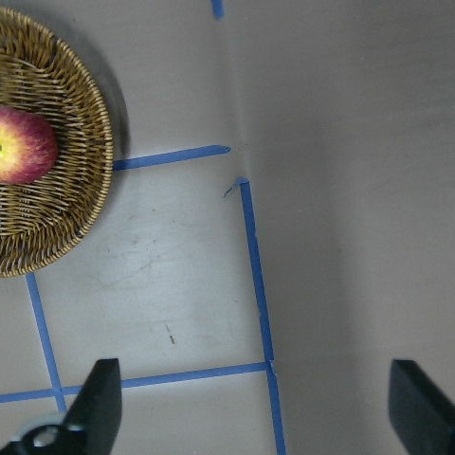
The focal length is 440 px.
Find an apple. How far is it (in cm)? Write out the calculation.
Location: (11, 141)
Endpoints: (13, 108), (13, 183)
Apparent size = 183 - 108 = 75 px
Real size: about 6.6 cm
Depth = focal length * real size / apparent size = 440 * 6.6 / 75 = 38.7 cm
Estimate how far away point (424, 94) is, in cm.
41.7
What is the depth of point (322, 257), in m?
0.455
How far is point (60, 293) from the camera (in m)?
0.470
